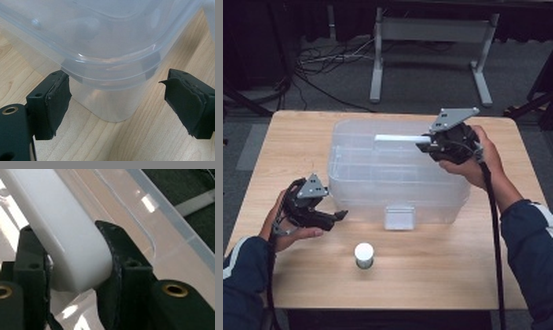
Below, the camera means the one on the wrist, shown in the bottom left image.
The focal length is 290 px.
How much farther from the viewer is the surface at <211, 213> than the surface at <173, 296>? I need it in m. 1.58 m
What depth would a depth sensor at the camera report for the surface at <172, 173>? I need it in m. 1.67 m
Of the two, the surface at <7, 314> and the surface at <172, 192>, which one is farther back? The surface at <172, 192>
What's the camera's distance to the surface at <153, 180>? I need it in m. 1.58 m
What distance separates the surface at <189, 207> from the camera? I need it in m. 1.54 m
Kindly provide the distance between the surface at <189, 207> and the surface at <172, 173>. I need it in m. 0.25 m
